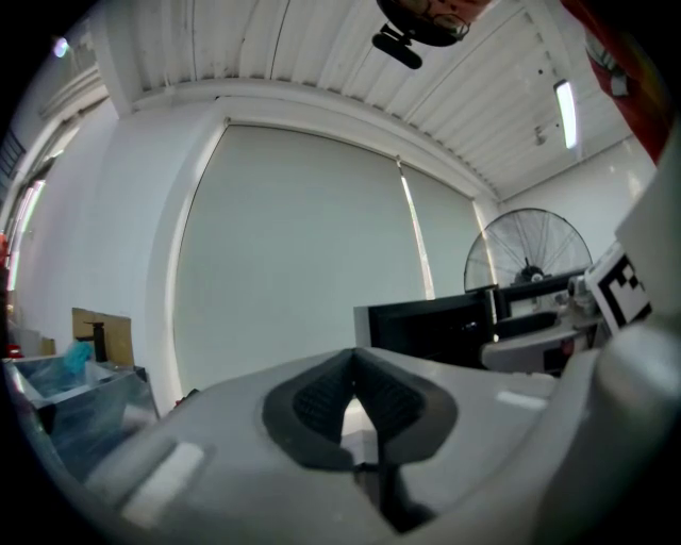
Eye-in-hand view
Q1. Please verify whether the lens is less than 200 centimeters from the spot at 351,201. Reply YES or NO.
A1. YES

Q2. Depth comparison between the spot at 305,308 and the spot at 468,168: which is farther?
A2. spot at 468,168

Q3. Of the spot at 273,171 and the spot at 465,203, which is a longer way from the camera?
A3. spot at 465,203

Q4. How far does the camera sit from the spot at 391,333, in centimeters? A rough figure will do. Just the number.
A4. 37

